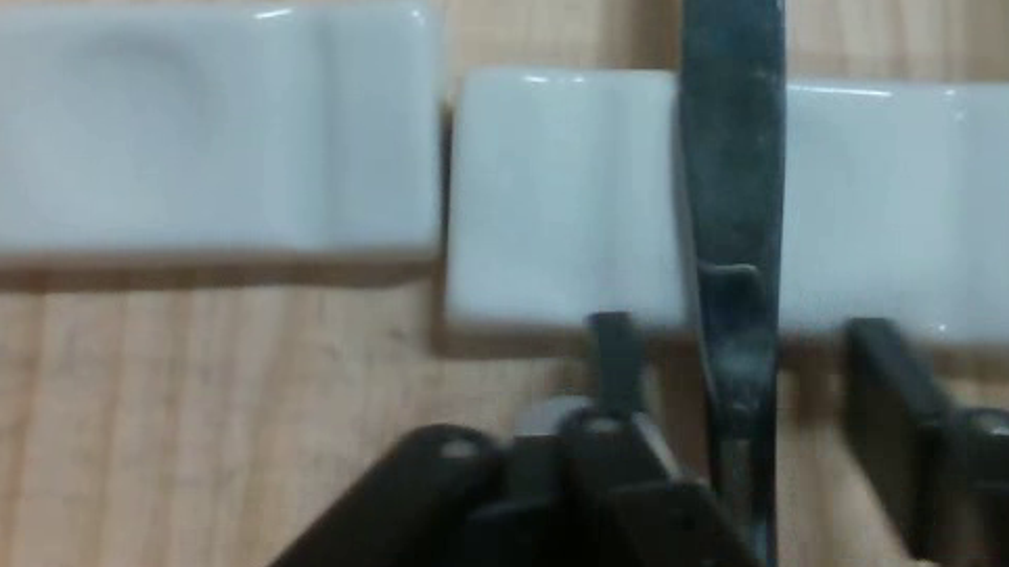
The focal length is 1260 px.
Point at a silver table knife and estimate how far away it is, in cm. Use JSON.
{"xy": [733, 40], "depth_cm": 21.0}
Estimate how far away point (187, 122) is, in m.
0.21
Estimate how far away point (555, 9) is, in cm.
24.0
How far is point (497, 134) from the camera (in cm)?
21.3
